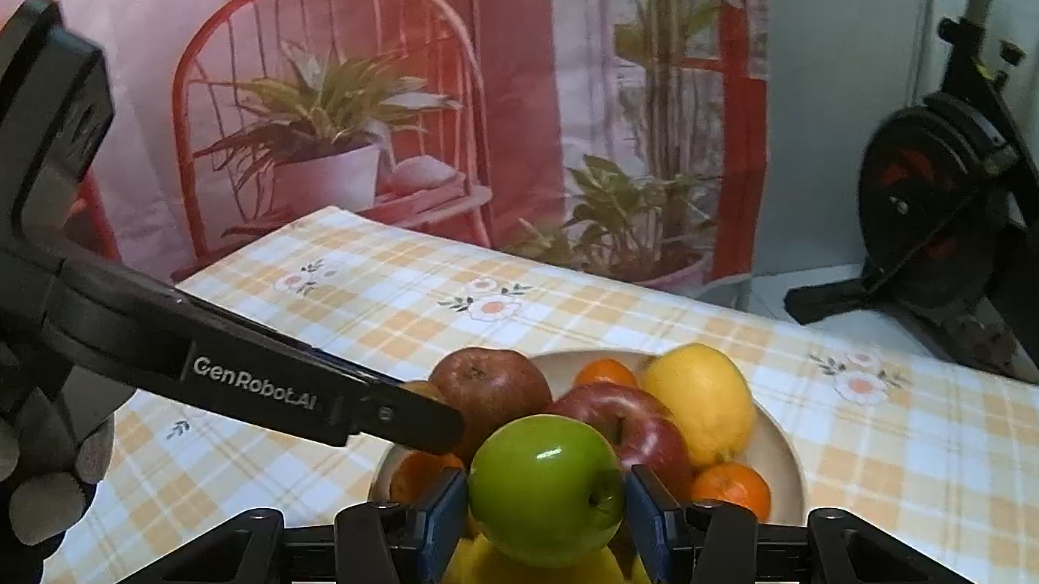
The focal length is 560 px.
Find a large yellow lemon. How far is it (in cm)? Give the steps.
Pixel: (699, 382)
Endpoints: (672, 350), (739, 453)
Apparent span = √((739 − 672)² + (453 − 350)²) = 123 px
Real span ≈ 5.7 cm
Depth = focal length × real span ÷ apparent span = 560 × 5.7 ÷ 123 = 26.0 cm
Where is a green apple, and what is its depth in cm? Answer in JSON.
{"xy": [544, 480], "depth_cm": 12.9}
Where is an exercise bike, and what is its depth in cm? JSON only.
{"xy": [946, 168], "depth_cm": 89.5}
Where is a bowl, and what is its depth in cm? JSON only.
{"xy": [770, 453], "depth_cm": 24.8}
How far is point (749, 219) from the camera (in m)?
0.961
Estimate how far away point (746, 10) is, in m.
0.746
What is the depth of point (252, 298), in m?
0.468
